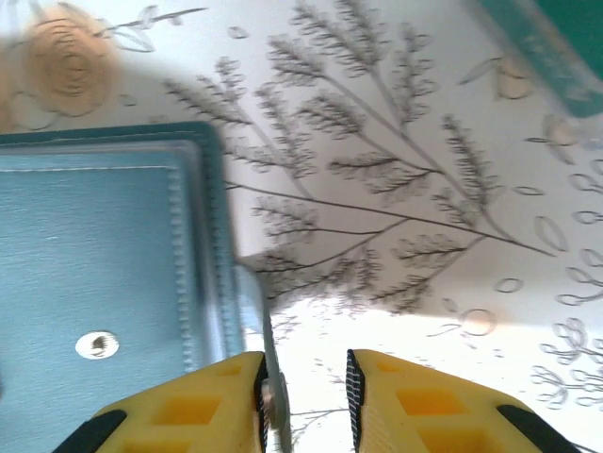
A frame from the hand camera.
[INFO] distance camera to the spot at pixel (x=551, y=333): 102 millimetres
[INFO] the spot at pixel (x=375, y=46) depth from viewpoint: 89 millimetres
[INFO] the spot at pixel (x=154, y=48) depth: 99 millimetres
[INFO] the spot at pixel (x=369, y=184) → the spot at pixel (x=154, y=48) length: 69 millimetres
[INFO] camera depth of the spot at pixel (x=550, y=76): 81 millimetres
